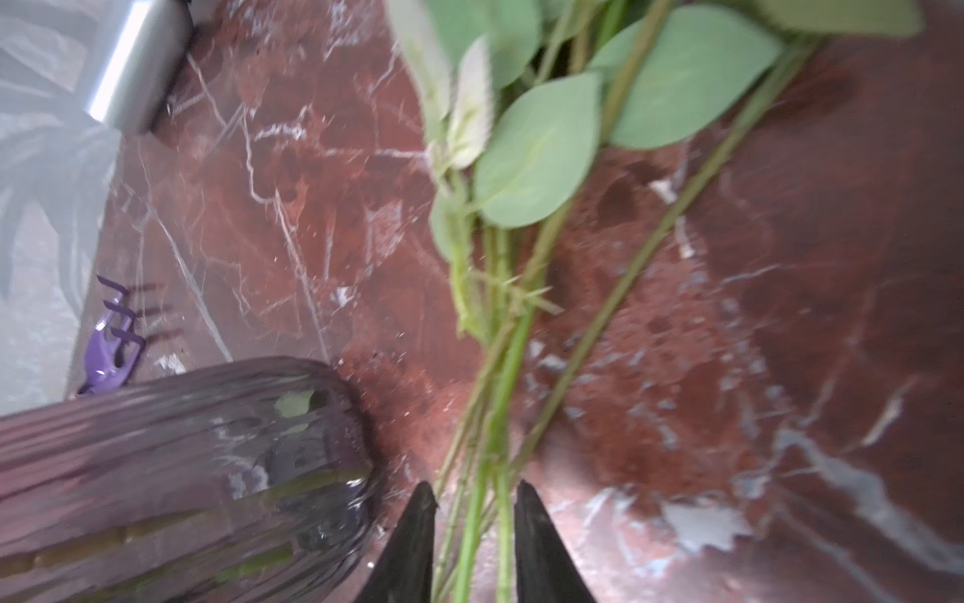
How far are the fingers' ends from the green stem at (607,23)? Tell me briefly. Something like 129 mm.
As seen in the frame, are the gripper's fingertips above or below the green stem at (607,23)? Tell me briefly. The gripper's fingertips appear below the green stem at (607,23) in the frame.
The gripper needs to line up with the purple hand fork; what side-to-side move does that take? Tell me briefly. Roughly 327 mm to the left.
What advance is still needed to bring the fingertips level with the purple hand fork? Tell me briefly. Estimated 193 mm.
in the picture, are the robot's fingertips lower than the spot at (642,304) Yes.
